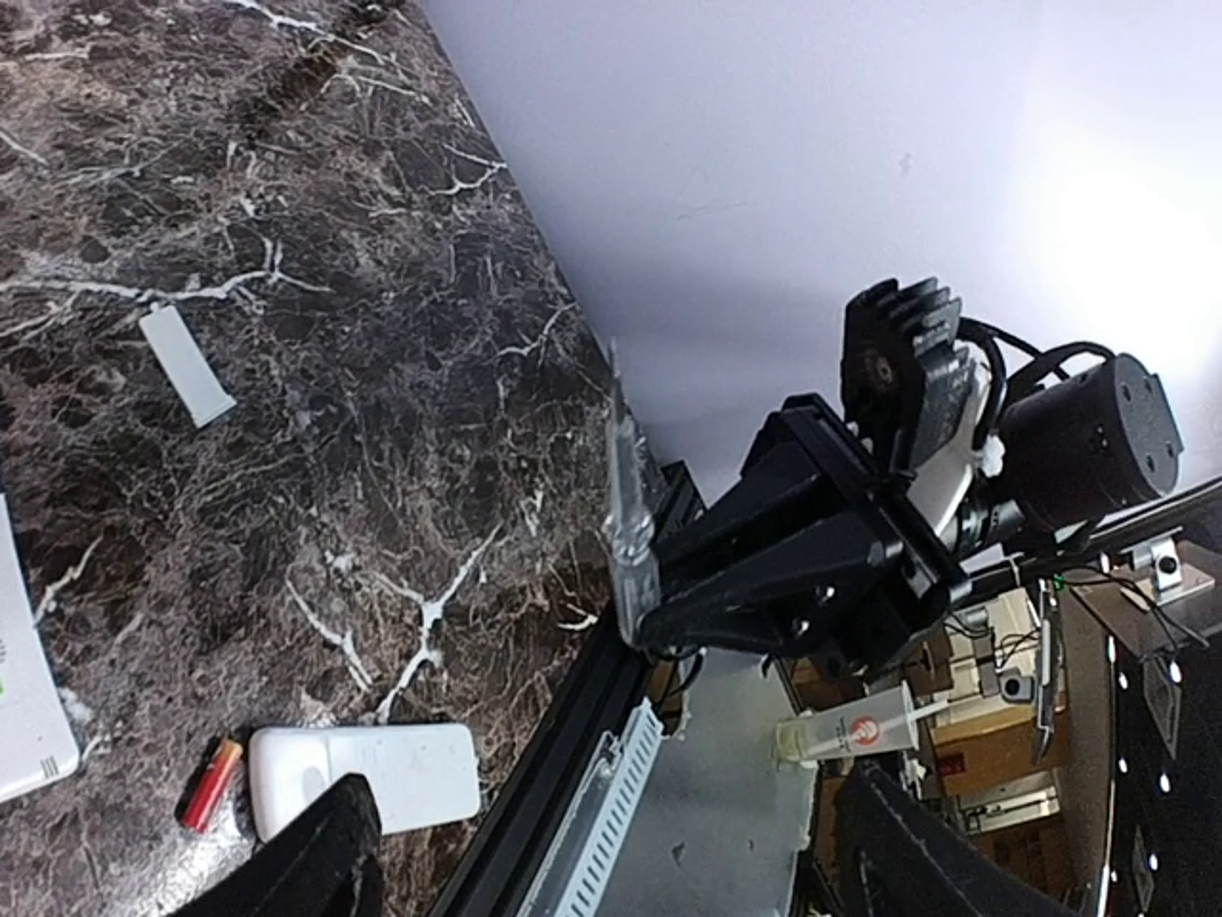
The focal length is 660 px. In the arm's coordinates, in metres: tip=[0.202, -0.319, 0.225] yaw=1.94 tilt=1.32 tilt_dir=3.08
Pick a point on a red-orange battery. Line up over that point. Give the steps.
Red-orange battery: at (222, 765)
Going straight down, the gripper lands at: (131, 793)
Error right in the image ≈ 0.033 m
Error up in the image ≈ 0.022 m
Image right, in the arm's axes = (cos(yaw), sin(yaw)) = (cos(1.94), sin(1.94)) = (-0.361, 0.933)
Image up, in the arm's axes = (-sin(yaw), cos(yaw)) = (-0.933, -0.361)
Move = error right × image right + error up × image up = 0.033 × (-0.361, 0.933) + 0.022 × (-0.933, -0.361) = (-0.032, 0.023) m
Goal = tip + move = (0.202, -0.319) + (-0.032, 0.023) = (0.170, -0.296) m
Length of the move = √((-0.032)² + 0.023²) = 0.039 m
Lined up to begin with (within 0.02 m)? 0.039 ≥ 0.02, so no
